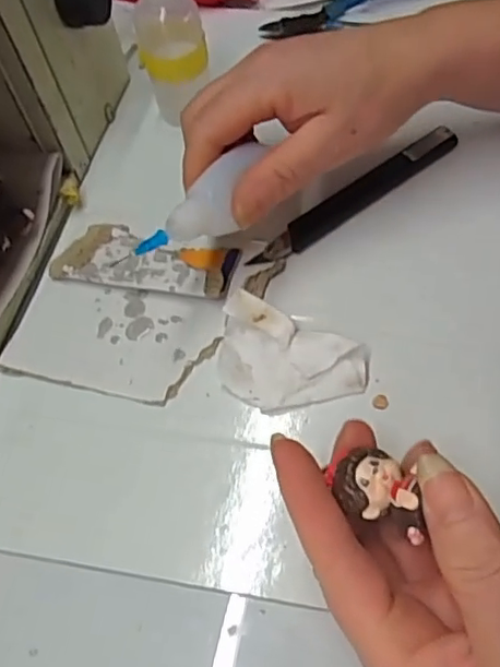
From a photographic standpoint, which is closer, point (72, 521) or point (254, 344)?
point (72, 521)

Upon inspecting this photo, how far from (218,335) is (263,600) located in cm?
12.6

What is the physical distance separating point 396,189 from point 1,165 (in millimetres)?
221

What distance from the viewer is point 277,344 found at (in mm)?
306

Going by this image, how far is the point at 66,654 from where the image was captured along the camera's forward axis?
481 millimetres

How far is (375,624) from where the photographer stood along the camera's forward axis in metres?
0.193

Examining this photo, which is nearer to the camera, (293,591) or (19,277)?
(293,591)

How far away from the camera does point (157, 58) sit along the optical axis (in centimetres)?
37.6

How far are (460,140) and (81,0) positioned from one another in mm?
222

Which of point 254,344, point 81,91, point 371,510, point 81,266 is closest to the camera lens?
point 371,510

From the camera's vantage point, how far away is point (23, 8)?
318 millimetres

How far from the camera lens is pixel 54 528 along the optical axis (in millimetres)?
277

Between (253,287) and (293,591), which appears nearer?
(293,591)

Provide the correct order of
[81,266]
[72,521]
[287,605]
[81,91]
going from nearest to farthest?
[287,605] < [72,521] < [81,266] < [81,91]

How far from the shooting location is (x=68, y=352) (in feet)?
1.058

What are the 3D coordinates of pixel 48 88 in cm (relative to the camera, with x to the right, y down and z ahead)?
(-10.4, -12.7, 34.6)

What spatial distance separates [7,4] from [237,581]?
27.7cm

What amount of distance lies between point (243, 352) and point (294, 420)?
42 millimetres

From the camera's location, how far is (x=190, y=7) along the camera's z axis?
370 millimetres

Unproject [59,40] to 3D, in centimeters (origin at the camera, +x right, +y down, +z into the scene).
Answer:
(-10.0, -15.5, 35.3)

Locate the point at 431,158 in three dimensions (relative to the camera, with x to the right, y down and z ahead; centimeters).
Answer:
(10.5, -9.9, 36.3)

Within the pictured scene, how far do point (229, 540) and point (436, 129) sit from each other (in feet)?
0.840

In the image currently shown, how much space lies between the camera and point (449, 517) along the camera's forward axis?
186 mm
